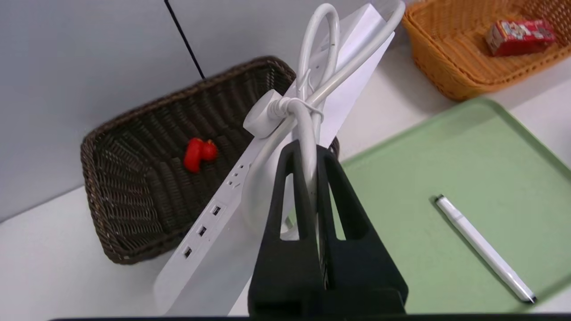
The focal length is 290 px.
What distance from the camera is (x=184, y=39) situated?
13.44 inches

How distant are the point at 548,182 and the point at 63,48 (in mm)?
623

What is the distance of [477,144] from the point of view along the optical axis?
0.44 meters

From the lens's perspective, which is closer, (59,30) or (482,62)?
(59,30)

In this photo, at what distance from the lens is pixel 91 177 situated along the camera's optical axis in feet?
1.16

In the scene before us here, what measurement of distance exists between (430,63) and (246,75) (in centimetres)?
29.8

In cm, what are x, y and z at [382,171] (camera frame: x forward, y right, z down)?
(43.1, 14.6, 1.4)

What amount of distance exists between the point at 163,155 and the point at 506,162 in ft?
1.71

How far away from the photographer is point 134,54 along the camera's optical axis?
329mm

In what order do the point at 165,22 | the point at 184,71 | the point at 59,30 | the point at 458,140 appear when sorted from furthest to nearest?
the point at 458,140
the point at 184,71
the point at 165,22
the point at 59,30

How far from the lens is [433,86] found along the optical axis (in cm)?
49.8

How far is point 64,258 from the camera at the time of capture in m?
0.42

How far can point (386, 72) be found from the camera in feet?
1.72

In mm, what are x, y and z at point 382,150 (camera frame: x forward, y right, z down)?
(447, 152, -19)

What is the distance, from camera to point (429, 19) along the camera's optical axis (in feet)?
1.60

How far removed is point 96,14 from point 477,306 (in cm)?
52.8

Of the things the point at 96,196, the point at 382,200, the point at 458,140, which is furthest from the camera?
the point at 458,140

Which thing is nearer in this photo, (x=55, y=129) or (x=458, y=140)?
(x=55, y=129)

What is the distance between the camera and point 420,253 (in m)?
0.38

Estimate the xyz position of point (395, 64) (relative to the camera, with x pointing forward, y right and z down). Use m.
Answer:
(0.529, 0.204, -0.181)

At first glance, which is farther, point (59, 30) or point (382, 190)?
point (382, 190)

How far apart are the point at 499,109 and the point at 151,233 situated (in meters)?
0.55

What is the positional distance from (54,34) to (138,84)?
100 mm
